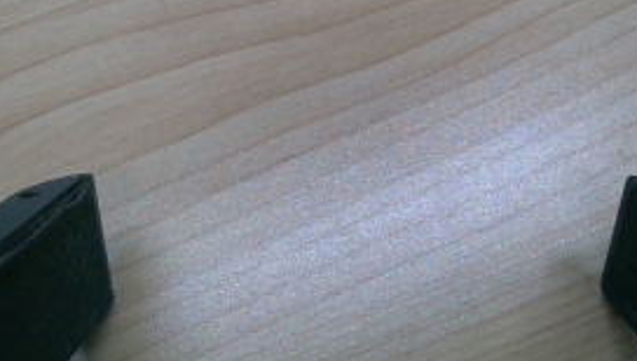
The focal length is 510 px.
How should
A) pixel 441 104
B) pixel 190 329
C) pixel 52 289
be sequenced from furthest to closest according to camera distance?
1. pixel 441 104
2. pixel 190 329
3. pixel 52 289

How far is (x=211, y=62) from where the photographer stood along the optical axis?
11.8cm

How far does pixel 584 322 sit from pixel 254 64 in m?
0.087

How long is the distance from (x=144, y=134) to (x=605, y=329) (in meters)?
0.100

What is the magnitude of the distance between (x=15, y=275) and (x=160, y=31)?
0.075m

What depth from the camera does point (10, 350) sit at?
63 mm

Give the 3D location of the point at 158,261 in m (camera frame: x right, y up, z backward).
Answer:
(-0.031, -0.016, -0.099)

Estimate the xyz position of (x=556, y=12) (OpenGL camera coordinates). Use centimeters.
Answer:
(5.8, 4.1, -12.5)

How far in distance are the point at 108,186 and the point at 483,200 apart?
0.253 ft

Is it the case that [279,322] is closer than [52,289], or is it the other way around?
[52,289]

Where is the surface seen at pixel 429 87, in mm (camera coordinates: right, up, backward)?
(25, 21, -116)

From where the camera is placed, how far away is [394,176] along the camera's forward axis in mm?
106

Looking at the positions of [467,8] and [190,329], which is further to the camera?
[467,8]

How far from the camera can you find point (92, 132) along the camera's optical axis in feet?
0.362

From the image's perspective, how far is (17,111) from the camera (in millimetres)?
112

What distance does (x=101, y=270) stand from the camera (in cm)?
8.5

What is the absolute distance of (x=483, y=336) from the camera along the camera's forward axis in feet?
0.305

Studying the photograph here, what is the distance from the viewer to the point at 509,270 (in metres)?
0.098

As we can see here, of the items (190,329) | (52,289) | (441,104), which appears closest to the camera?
(52,289)

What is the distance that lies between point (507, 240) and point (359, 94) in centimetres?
4.4

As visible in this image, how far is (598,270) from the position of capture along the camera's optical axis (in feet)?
0.322

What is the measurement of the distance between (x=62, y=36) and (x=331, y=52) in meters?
0.063

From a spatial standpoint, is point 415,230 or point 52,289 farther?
point 415,230
